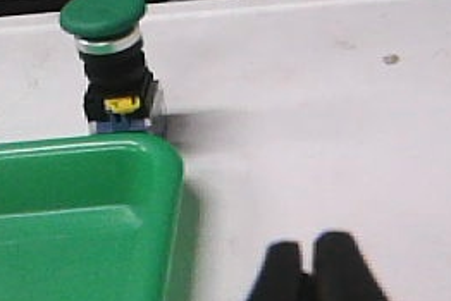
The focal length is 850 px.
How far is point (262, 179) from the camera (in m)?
0.389
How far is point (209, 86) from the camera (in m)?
0.460
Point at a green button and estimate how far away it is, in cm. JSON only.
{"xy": [104, 12], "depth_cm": 37.4}
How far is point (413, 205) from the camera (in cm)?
36.6
